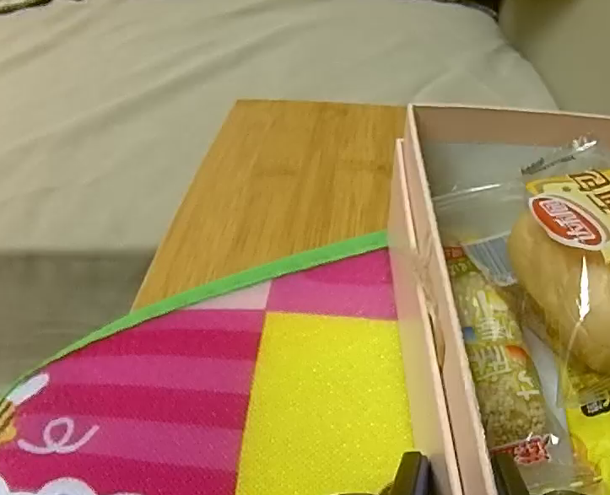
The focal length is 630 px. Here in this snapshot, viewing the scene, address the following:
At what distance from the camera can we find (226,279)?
0.25m

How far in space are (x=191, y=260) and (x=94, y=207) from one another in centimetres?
22.1

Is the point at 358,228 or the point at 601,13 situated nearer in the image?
the point at 358,228

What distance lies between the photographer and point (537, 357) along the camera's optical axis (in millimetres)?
181

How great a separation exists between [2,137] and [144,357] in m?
0.41

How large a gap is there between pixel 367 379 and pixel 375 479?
0.128 ft

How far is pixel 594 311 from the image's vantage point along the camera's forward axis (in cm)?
16.0

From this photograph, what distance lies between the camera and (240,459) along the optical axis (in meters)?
0.18

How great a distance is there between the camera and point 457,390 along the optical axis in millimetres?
123

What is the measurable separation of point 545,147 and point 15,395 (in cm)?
21.8

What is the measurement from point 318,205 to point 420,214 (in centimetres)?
13.3

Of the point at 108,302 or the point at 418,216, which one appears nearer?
the point at 418,216

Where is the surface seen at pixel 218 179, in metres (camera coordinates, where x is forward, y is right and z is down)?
(0.329, -0.046, -0.036)

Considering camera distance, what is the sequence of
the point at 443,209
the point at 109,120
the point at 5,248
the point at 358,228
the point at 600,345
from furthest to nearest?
the point at 109,120 > the point at 5,248 > the point at 358,228 > the point at 443,209 > the point at 600,345

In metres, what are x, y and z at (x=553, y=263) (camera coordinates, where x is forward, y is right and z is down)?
(0.170, 0.070, 0.004)

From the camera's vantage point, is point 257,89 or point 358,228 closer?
point 358,228

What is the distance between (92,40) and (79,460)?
0.62m

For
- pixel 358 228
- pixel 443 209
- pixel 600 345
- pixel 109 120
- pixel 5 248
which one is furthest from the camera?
pixel 109 120

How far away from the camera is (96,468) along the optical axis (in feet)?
0.58

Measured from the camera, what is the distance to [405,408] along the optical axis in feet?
0.65

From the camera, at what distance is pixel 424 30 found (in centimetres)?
70.9

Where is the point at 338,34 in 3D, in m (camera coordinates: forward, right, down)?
(0.677, 0.029, -0.237)

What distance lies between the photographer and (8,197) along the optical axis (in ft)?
1.56
